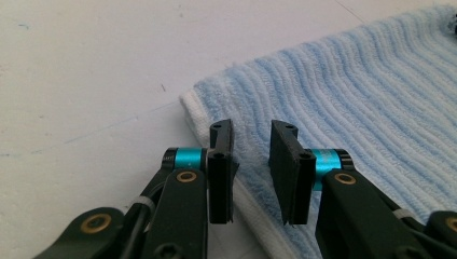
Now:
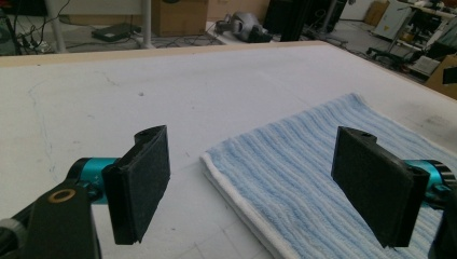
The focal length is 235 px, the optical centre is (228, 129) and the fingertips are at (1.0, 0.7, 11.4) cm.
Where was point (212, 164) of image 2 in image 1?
[200, 109]
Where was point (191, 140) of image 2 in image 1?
[171, 66]
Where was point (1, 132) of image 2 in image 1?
out of view
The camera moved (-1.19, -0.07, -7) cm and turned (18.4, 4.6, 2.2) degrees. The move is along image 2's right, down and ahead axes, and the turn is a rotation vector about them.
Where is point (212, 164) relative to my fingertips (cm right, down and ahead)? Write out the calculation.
Match in image 1: (200, 109)
Lens distortion: small
Corrected for the turn = (200, 109) rotated by (-18.4, -4.6, -2.2) degrees = (180, 187)
Parallax in x = 180 - 212 = -32 px
Pixels from centre = 180 - 228 = -48 px
Depth = (focal length * move right - pixels from centre * move ahead) / parallax = (235 * (-1.19) - (-48) * (-7)) / (-32) = (-279.65 - 336) / (-32) = -615.65 / (-32) = 19.2 cm
Right of the camera = (x - centre x) * depth / focal length = (212 - 228) * 19.2 / 235 = -1.3 cm
Down from the camera = (y - centre y) * depth / focal length = (164 - 129) * 19.2 / 235 = 2.9 cm
Offset = (right, down, depth) - fingertips = (-1.3, 2.9, 19.2) - (1.0, 0.7, 11.4) = (-2.3, 2.2, 7.8) cm
If I closed now, would that point be between the fingertips? no
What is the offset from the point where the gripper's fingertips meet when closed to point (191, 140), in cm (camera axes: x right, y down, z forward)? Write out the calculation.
Match in image 1: (171, 66)
Lens distortion: small
Corrected for the turn = (171, 66) rotated by (-18.4, -4.6, -2.2) degrees = (152, 145)
Parallax in x = 152 - 191 = -39 px
Pixels from centre = 152 - 228 = -76 px
Depth = (focal length * move right - pixels from centre * move ahead) / parallax = (235 * (-1.19) - (-76) * (-7)) / (-39) = (-279.65 - 532) / (-39) = -811.65 / (-39) = 20.8 cm
Right of the camera = (x - centre x) * depth / focal length = (191 - 228) * 20.8 / 235 = -3.3 cm
Down from the camera = (y - centre y) * depth / focal length = (140 - 129) * 20.8 / 235 = 1.0 cm
Offset = (right, down, depth) - fingertips = (-3.3, 1.0, 20.8) - (1.0, 0.7, 11.4) = (-4.3, 0.3, 9.4) cm
If I closed now, would that point be between the fingertips? no
